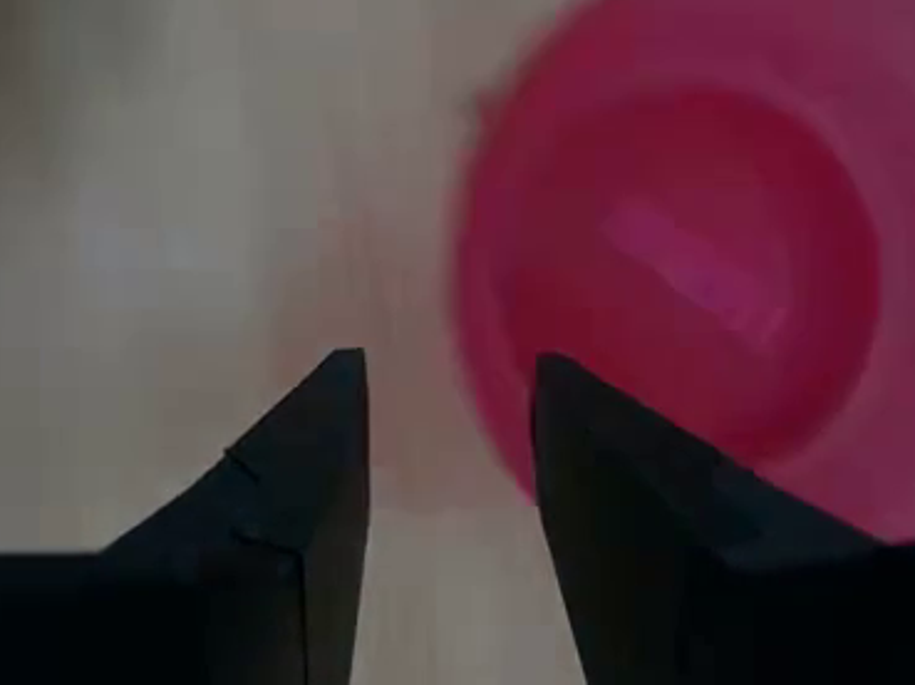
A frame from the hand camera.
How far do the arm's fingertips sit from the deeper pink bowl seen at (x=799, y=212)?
0.12 m
